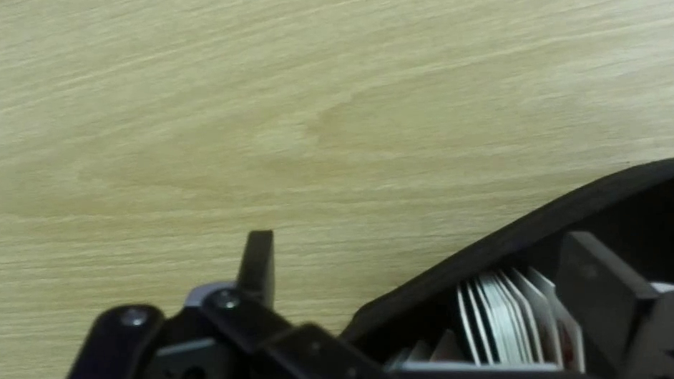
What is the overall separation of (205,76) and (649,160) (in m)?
0.233

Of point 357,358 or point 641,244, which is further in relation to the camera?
point 641,244

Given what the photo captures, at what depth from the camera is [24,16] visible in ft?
1.075

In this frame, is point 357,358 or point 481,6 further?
point 481,6

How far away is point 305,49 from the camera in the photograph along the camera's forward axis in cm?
28.8

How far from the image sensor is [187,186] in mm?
301

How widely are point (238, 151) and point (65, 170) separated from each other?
0.115 meters

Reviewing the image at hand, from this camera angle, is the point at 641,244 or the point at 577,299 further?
the point at 641,244

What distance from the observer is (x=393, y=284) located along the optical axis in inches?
10.86

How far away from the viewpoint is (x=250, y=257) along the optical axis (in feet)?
0.450

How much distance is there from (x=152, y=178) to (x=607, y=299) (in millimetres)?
248

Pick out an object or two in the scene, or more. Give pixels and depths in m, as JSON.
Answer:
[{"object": "books", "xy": [519, 320], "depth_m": 0.238}]

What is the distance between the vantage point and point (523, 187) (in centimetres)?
26.3

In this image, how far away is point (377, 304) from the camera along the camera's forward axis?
256 millimetres

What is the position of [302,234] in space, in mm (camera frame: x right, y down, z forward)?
(-19, 25, 287)

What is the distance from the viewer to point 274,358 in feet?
0.296

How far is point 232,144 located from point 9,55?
16.5 cm

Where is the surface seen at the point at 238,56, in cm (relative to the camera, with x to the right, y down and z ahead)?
(-5.6, -7.5, 29.6)
